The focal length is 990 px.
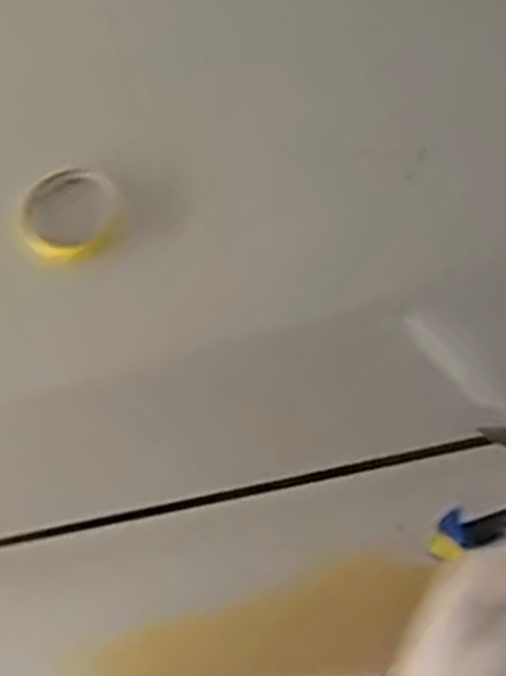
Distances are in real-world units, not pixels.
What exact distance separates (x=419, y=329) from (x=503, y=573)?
769 mm

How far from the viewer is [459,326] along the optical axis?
3.638 feet

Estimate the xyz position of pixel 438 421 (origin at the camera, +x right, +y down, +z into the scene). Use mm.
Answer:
(219, 98, 1155)

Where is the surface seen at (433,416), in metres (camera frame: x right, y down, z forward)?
(0.214, 0.093, 1.155)

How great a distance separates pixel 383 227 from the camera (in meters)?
1.088

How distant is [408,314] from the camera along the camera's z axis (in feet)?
3.669

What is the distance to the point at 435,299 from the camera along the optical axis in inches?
43.53

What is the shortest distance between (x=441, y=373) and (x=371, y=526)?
0.373 m

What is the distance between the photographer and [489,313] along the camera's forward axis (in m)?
1.083

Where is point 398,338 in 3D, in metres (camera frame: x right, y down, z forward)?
(0.169, 0.001, 1.134)

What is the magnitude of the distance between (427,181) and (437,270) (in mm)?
106

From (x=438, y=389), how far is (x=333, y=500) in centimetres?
38.3

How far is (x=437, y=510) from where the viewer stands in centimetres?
80.4

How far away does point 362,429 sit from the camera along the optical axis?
1.167m

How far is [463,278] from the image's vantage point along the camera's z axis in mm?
1081

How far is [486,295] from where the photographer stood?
107.4 cm

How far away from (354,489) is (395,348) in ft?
1.200
